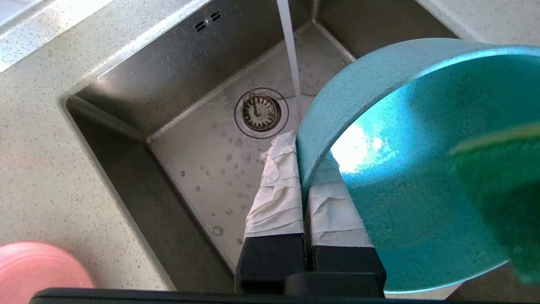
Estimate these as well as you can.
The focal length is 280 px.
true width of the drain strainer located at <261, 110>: 4.4 inches
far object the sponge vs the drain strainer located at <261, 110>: the drain strainer
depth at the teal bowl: 5.4 inches
